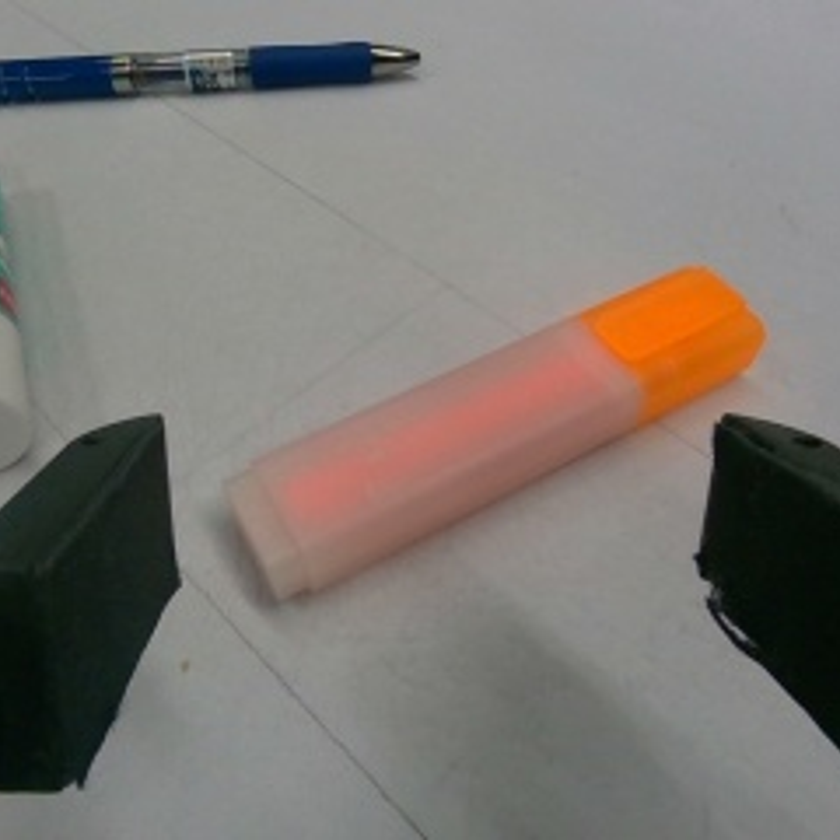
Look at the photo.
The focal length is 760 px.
Query: For my depth test, please say which of the orange highlighter near column 348, row 495 and the blue pen near column 260, row 68 is the farther object.
Result: the blue pen
Query: Could a parallel gripper set to 0.05 m close around the orange highlighter near column 348, row 495?
Result: yep
Query: Determine the distance from the blue pen near column 260, row 68 to the orange highlighter near column 348, row 495.
Result: approximately 0.164 m
